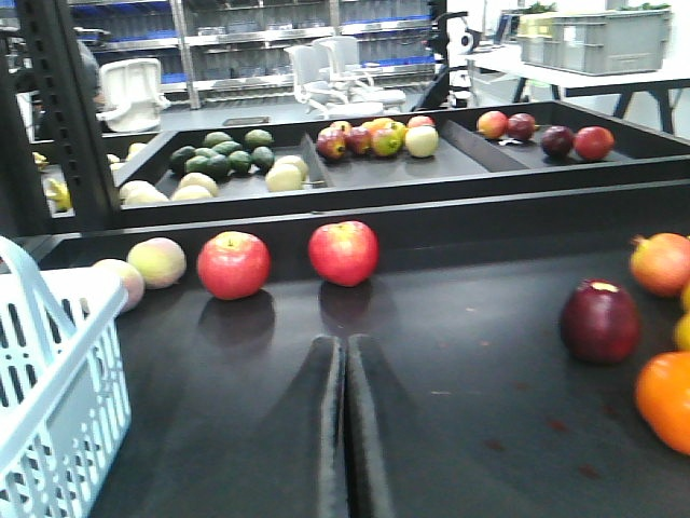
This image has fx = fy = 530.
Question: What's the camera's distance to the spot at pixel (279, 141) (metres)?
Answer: From the look of it, the spot at pixel (279, 141) is 1.59 metres from the camera.

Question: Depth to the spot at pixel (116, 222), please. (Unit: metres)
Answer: In this image, the depth of the spot at pixel (116, 222) is roughly 0.90 metres.

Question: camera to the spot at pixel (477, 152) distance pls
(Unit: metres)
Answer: The camera's distance to the spot at pixel (477, 152) comes out to 1.32 metres.

